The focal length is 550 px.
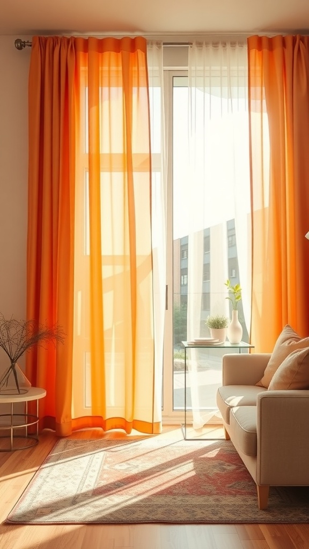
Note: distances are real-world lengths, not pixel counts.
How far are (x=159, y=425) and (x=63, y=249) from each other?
153cm

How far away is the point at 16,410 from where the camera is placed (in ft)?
14.5

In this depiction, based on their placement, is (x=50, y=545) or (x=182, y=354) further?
(x=182, y=354)

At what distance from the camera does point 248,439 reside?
2.79 m

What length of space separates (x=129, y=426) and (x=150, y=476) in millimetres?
968

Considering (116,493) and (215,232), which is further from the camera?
(215,232)

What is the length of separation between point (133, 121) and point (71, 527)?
295 centimetres

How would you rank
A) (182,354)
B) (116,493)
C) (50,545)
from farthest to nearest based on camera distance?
(182,354)
(116,493)
(50,545)

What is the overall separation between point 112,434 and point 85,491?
1.23m

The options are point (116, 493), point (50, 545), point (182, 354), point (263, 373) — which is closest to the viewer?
point (50, 545)

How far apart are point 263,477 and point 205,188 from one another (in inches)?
92.9

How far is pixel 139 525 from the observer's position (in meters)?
2.60

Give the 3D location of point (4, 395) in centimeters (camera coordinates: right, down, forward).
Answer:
(-104, 84, 381)

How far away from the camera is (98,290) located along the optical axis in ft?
13.9

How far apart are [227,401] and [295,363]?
684mm

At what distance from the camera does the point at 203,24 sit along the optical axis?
168 inches

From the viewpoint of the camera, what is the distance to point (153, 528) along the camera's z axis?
2564mm

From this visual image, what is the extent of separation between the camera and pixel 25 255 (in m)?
4.41

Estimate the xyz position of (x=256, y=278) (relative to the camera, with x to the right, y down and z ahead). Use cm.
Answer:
(79, 3, 427)

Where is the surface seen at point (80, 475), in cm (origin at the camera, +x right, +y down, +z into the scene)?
(-44, 118, 325)

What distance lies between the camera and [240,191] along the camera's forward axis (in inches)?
170

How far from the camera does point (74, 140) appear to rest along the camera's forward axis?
4227mm

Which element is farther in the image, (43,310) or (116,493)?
(43,310)
